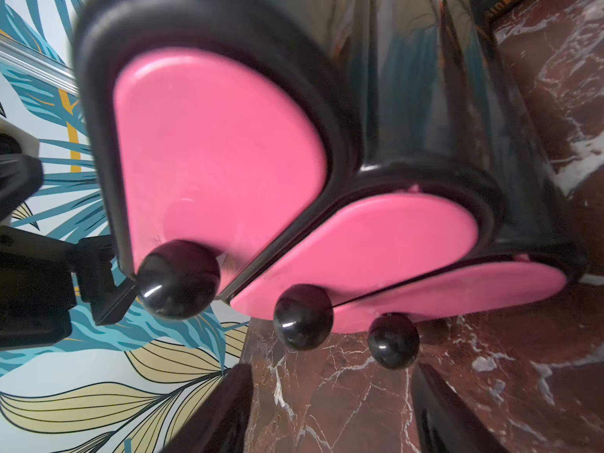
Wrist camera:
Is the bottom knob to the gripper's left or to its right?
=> right
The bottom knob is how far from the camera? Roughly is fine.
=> 15 centimetres
